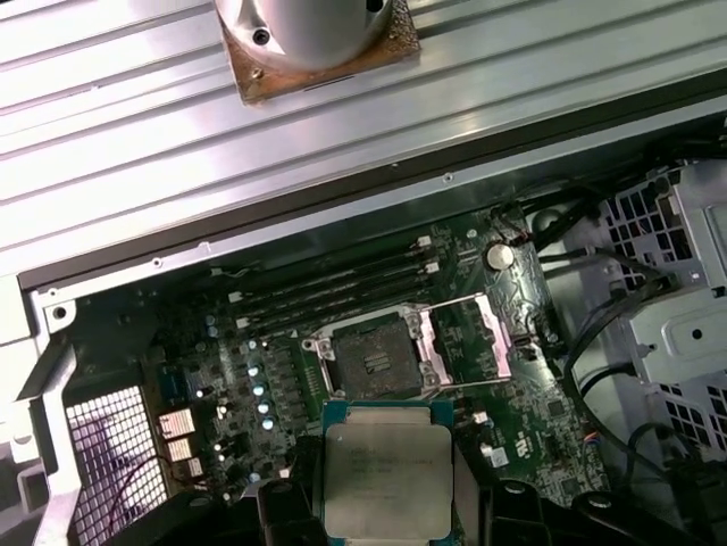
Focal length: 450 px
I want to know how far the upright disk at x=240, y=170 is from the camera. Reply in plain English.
This photo doesn't show any upright disk.

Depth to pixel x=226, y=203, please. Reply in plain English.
Relative to the camera, pixel x=226, y=203 sits at a depth of 380mm.

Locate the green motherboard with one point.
x=228, y=388

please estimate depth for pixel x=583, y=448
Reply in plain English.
The photo places pixel x=583, y=448 at a depth of 324mm.

